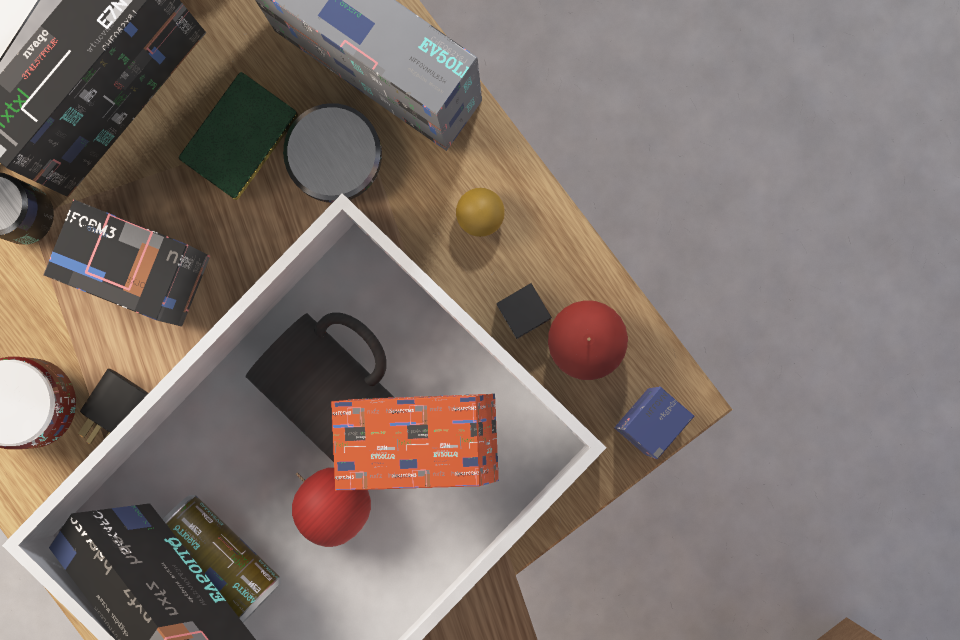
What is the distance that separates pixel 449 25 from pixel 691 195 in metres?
0.352

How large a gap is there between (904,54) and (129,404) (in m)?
1.237

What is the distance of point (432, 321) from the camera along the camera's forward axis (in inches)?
92.43

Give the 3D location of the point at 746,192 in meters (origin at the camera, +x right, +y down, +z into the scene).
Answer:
(0.316, -0.151, 3.168)

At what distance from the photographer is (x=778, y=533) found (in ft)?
10.348

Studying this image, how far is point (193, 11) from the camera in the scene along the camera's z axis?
7.752ft

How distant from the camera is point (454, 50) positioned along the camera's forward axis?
2066 mm

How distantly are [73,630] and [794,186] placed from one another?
1004 mm

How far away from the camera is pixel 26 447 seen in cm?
226.3

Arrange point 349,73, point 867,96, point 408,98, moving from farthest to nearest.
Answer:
point 867,96, point 349,73, point 408,98

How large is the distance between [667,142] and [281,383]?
3.322 ft

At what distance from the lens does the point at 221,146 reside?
7.650 feet

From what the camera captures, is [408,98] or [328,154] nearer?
[408,98]

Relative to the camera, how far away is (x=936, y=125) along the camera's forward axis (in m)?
3.167

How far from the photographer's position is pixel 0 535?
10.388ft

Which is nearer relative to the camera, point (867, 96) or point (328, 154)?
point (328, 154)

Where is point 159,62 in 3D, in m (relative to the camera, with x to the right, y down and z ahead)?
(-0.274, -0.220, 2.280)
